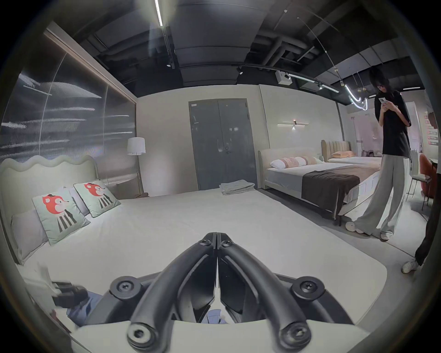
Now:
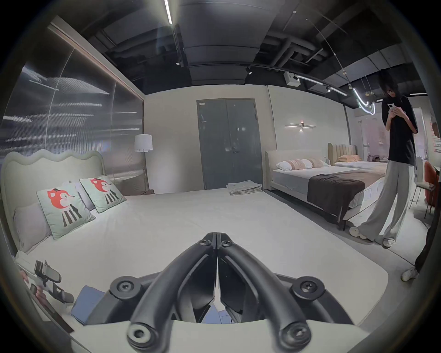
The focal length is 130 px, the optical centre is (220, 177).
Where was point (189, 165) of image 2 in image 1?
[182, 167]
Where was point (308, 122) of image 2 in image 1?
[300, 120]
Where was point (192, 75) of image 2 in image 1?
[183, 76]
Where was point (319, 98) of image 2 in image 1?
[311, 95]
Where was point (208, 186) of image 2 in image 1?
[202, 187]
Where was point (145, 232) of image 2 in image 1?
[140, 235]
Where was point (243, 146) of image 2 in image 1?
[236, 146]
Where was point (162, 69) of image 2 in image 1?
[153, 72]
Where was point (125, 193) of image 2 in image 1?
[120, 196]
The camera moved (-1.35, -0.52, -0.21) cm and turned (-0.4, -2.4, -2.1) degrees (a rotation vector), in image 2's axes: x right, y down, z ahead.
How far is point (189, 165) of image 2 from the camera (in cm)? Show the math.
In image 1: (182, 167)
Lens distortion: small
With the camera's turn undone = (182, 167) rotated by (0.4, 2.4, 2.1) degrees = (188, 165)
Shift in x = 188 - 189 = -1 px, too small to triangulate
Estimated depth ≈ 293.3 cm
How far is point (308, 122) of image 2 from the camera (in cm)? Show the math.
In image 1: (300, 120)
Lens distortion: too large to triangulate
Estimated depth ≈ 301.4 cm
